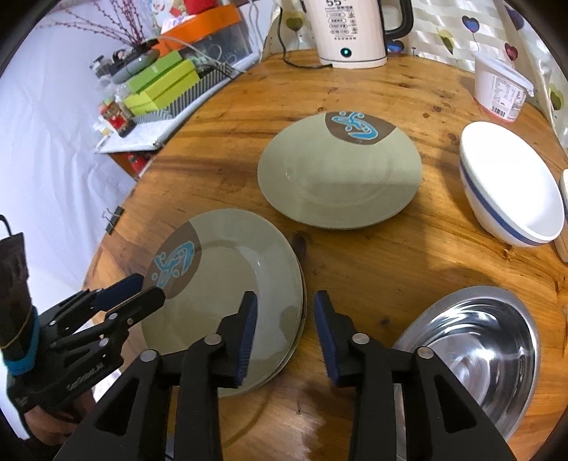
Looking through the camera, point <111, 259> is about 24.7 centimeters away.
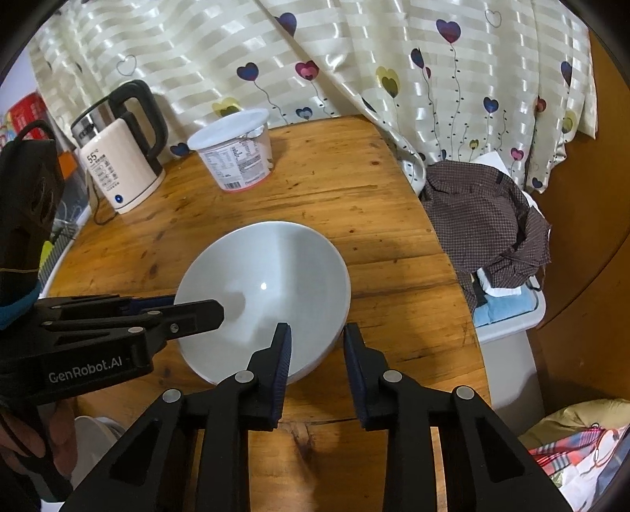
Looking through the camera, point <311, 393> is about 15.0 centimeters away.
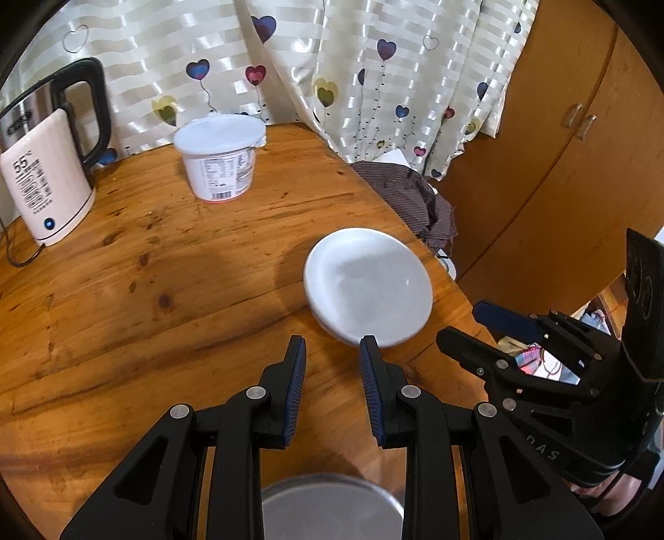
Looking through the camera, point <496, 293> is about 84.2 centimeters away.
